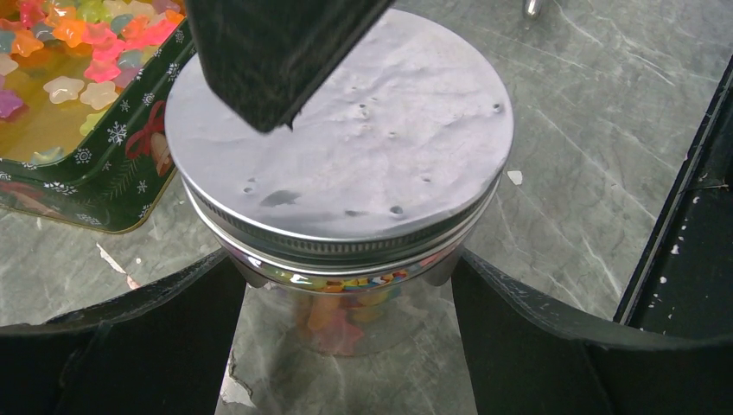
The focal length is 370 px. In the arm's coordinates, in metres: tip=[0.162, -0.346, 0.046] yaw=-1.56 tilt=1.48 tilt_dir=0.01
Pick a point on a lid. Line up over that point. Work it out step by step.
Lid: pixel (354, 188)
Going straight down, the gripper lands at: (350, 253)
Gap right in the image ≈ 0.002 m
Gap up in the image ≈ -0.024 m (measured in the arm's xy plane; from this camera angle, the point appears above the landing spot)
Image right, in the arm's axes = (cos(yaw), sin(yaw)) = (cos(-1.56), sin(-1.56)) = (0.011, -1.000)
Image up, in the arm's axes = (-sin(yaw), cos(yaw)) = (1.000, 0.011)
Move = gap right × image right + gap up × image up = 0.002 × (0.011, -1.000) + (-0.024) × (1.000, 0.011) = (-0.024, -0.002) m
New position = tip + move = (0.162, -0.346) + (-0.024, -0.002) = (0.138, -0.348) m
Distance to move = √((-0.024)² + (-0.002)²) = 0.024 m
Already lined up (within 0.02 m)? 0.024 ≥ 0.02, so no
